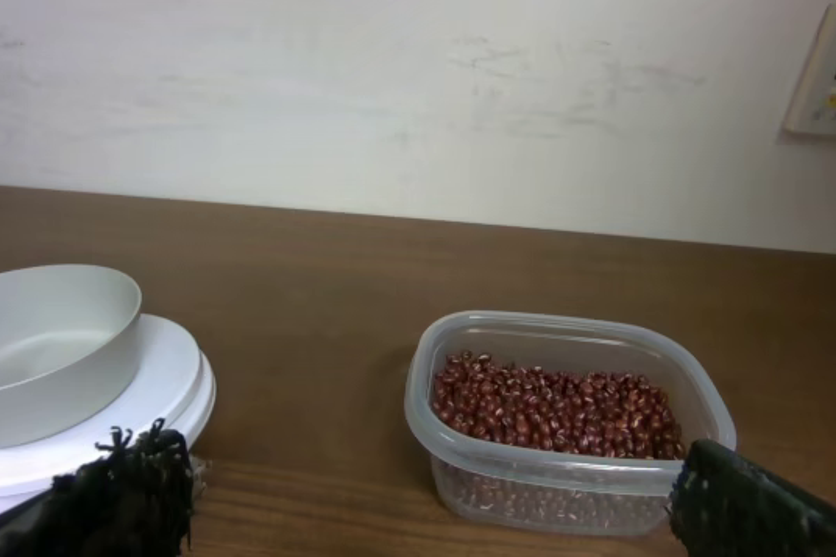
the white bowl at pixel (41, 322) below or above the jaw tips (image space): Above
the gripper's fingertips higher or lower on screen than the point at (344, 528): Higher
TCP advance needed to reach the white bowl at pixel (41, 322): 20.1 centimetres
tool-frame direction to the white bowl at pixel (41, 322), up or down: Down
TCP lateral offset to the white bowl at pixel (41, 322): Left by 25.2 centimetres
